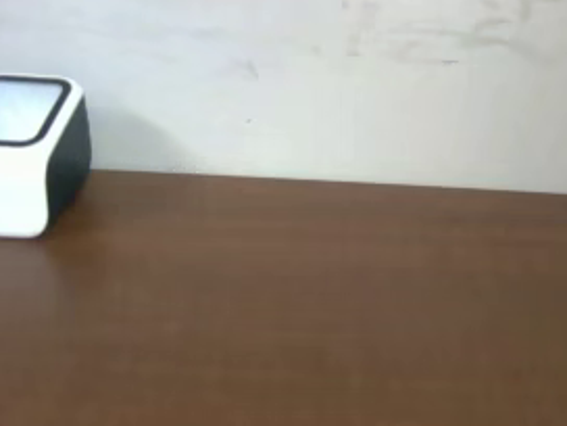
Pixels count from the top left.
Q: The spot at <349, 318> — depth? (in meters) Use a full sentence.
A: The spot at <349, 318> sits 0.434 m from the camera.
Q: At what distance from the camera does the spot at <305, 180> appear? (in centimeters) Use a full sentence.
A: The spot at <305, 180> is at a depth of 63.6 cm.
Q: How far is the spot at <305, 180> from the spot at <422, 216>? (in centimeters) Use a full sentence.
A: The real-world distance between the spot at <305, 180> and the spot at <422, 216> is approximately 12.1 cm.
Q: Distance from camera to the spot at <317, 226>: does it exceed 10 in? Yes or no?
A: yes
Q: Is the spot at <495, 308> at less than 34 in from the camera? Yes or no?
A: yes
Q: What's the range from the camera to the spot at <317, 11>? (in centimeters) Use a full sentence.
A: From the lens, the spot at <317, 11> is about 57.4 cm away.
